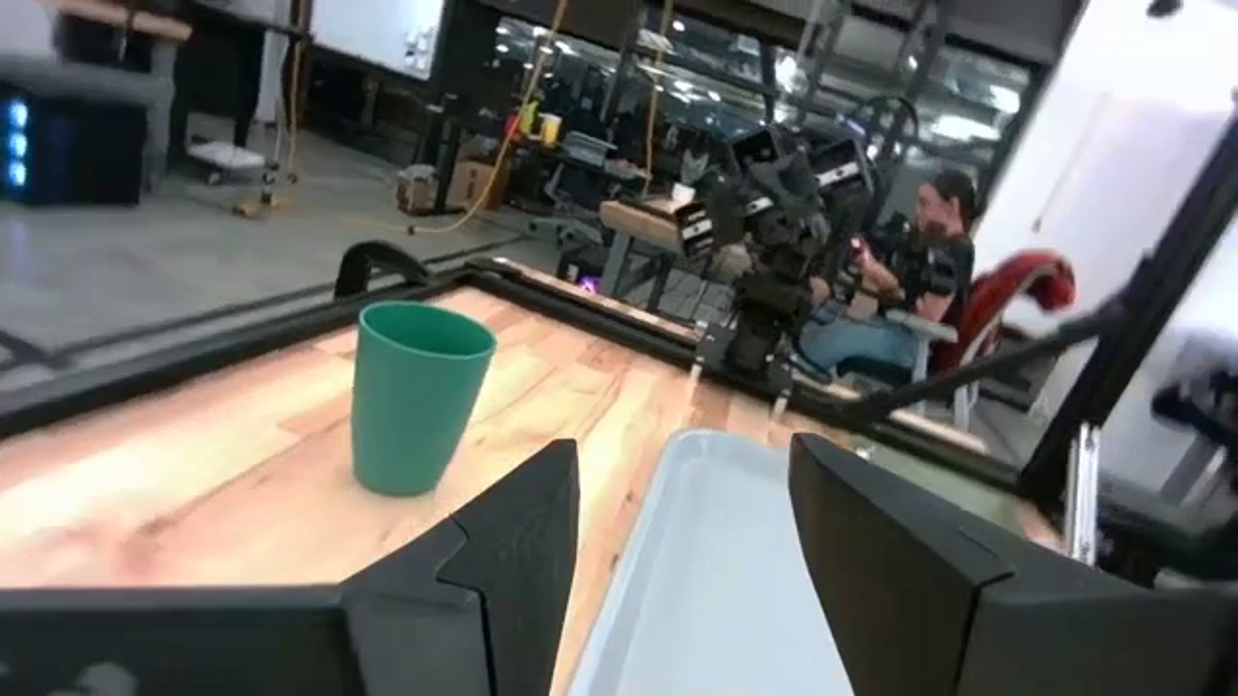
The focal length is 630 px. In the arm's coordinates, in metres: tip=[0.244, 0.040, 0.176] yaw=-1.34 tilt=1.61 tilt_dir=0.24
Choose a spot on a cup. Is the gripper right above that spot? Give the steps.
Cup: at (401, 432)
Going straight down, the gripper lands: below the picture
Gap right in the picture ≈ -0.097 m
Gap up in the picture ≈ 0.228 m
Picture right, in the arm's axes = (cos(yaw), sin(yaw)) = (cos(-1.34), sin(-1.34)) = (0.229, -0.973)
Picture up, in the arm's axes = (-sin(yaw), cos(yaw)) = (0.973, 0.229)
Move = gap right · picture right + gap up · picture up = -0.097 · (0.229, -0.973) + 0.228 · (0.973, 0.229) = (0.200, 0.147) m
Goal = tip + move = (0.244, 0.040) + (0.200, 0.147) = (0.444, 0.187) m
Distance to move = √(0.200² + 0.147²) = 0.248 m
Lined up (within 0.02 m)? 0.248 ≥ 0.02, so no
